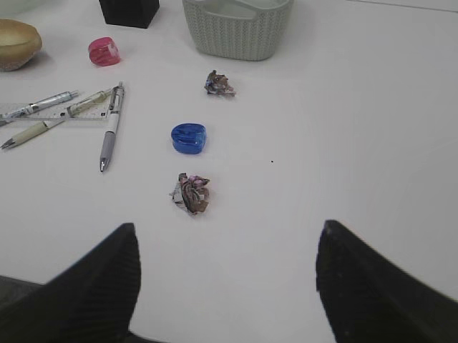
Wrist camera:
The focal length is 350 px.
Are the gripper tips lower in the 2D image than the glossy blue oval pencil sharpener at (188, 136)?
yes
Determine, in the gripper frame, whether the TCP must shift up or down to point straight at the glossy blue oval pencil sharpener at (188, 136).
down
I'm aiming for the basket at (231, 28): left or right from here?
right
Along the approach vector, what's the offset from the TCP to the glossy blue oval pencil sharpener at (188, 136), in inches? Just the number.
11.6
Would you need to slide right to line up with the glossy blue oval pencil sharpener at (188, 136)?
no
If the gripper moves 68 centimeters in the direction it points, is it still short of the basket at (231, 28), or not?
no
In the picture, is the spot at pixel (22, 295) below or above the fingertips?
below
